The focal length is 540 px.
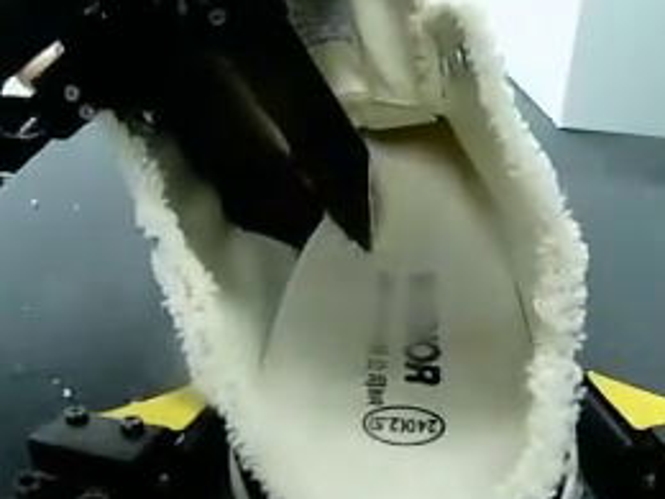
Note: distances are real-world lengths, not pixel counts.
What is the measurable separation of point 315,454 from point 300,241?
93 millimetres

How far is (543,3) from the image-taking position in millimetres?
364

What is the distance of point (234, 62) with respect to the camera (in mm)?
143

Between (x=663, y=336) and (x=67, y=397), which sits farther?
(x=663, y=336)

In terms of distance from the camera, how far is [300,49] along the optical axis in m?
0.143

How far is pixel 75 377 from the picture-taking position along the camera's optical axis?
5.99 inches

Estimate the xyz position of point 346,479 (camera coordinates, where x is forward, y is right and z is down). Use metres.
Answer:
(0.094, 0.001, 0.043)

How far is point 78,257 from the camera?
20.7cm

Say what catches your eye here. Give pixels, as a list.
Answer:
- shoe [415,254]

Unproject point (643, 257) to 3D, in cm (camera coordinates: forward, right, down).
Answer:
(21.2, 13.8, 0.6)

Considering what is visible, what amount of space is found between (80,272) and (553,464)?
181 millimetres

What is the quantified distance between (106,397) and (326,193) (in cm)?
9.5

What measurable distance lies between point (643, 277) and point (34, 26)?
0.226 meters

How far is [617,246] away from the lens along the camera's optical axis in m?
0.221

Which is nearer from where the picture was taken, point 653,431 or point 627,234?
point 653,431

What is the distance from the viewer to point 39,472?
0.247 ft

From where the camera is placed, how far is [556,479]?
0.270 feet

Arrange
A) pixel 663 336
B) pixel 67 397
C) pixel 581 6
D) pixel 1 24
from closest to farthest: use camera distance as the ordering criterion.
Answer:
pixel 1 24 → pixel 67 397 → pixel 663 336 → pixel 581 6
